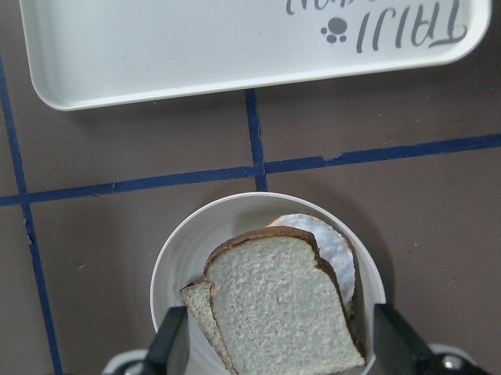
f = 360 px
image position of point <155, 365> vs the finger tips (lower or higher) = Lower.
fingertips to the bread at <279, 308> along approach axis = 108 mm.
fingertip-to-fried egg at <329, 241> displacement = Right 48 mm; up 3 mm; forward 126 mm.
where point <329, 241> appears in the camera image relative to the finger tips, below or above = Above.
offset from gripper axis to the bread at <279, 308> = Right 7 mm; down 44 mm.
